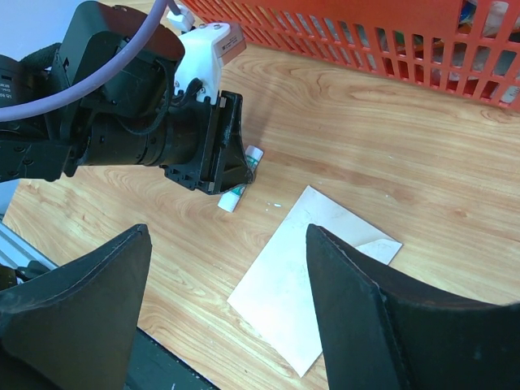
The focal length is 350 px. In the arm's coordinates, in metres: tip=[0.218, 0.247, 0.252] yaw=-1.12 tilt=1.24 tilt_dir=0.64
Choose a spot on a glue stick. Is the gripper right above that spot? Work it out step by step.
Glue stick: pixel (229, 203)
Where the gripper would land: (338, 274)
Gap right in the image ≈ -0.114 m
Gap up in the image ≈ 0.086 m
Image right, in the arm's axes = (cos(yaw), sin(yaw)) = (cos(-1.12), sin(-1.12)) = (0.436, -0.900)
Image up, in the arm's axes = (-sin(yaw), cos(yaw)) = (0.900, 0.436)
Move = gap right · image right + gap up · image up = -0.114 · (0.436, -0.900) + 0.086 · (0.900, 0.436) = (0.028, 0.140) m
Goal = tip + move = (0.218, 0.247) + (0.028, 0.140) = (0.246, 0.387) m
Distance to move = √(0.028² + 0.140²) = 0.143 m
Lined up (within 0.02 m)? 0.143 ≥ 0.02, so no
